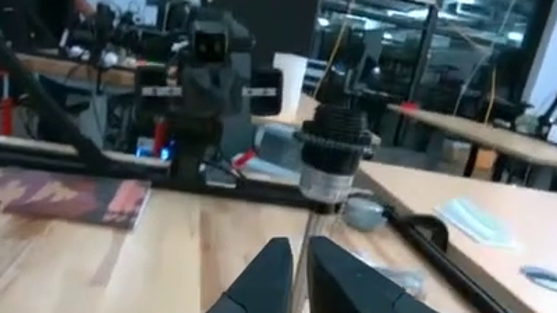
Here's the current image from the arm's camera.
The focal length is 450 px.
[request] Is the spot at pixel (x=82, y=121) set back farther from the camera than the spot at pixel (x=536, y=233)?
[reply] yes
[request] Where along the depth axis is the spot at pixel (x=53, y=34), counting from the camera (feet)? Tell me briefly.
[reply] 6.7 feet from the camera.
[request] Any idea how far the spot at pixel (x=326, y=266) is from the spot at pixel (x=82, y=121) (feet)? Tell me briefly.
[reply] About 7.3 feet.
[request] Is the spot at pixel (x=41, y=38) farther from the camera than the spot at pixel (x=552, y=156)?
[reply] no
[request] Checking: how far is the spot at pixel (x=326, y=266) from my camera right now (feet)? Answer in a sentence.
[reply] I'd estimate 0.3 feet.
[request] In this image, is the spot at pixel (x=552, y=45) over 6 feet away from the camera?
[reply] yes
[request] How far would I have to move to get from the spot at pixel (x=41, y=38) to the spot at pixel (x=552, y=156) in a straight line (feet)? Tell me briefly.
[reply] Close to 8.7 feet.
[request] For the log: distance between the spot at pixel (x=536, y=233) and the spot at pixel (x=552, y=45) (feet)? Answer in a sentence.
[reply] It comes to 13.9 feet.
